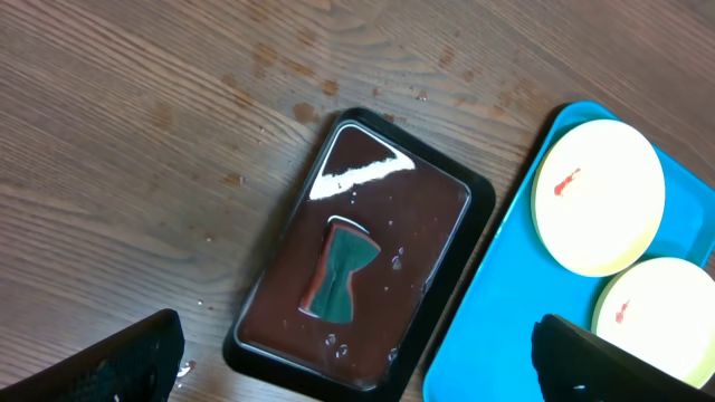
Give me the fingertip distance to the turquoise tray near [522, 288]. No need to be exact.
The gap is 40 cm.
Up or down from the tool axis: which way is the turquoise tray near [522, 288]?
Go down.
